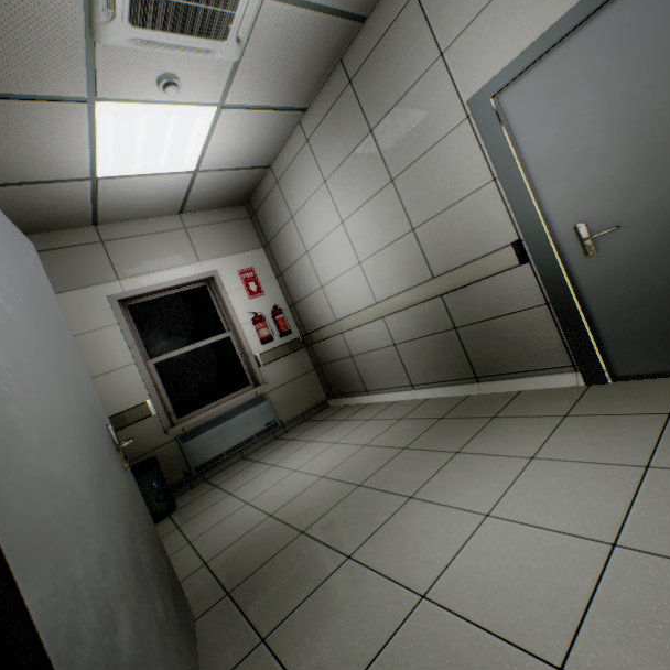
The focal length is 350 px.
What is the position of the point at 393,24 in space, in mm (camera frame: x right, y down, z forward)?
(458, -2413, 2705)

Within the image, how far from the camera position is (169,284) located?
4.45 m

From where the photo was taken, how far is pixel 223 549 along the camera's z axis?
7.89 ft

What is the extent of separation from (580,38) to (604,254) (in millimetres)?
1216

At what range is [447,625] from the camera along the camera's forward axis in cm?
123

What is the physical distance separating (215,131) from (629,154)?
10.8 ft

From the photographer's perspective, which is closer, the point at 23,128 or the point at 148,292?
the point at 23,128

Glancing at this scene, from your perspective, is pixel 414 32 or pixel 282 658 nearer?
pixel 282 658

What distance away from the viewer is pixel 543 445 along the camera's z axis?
6.67 feet

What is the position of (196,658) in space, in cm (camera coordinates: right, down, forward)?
(-57, 134, 148)

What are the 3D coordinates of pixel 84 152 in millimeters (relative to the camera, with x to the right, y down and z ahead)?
(-2139, -1558, 2962)

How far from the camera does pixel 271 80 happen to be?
3058mm

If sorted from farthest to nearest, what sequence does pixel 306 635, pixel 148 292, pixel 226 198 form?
1. pixel 226 198
2. pixel 148 292
3. pixel 306 635

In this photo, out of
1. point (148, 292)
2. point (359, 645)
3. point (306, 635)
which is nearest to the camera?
point (359, 645)

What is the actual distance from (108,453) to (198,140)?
3124 mm

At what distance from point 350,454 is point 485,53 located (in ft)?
10.3

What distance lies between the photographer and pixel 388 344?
3.97m

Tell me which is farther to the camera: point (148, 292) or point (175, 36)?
point (148, 292)

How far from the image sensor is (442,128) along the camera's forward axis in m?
2.70

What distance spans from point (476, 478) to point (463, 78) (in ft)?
8.73

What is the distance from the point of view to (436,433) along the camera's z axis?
2795 millimetres

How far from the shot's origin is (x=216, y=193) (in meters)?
4.56

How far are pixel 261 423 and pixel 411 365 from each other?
6.97ft
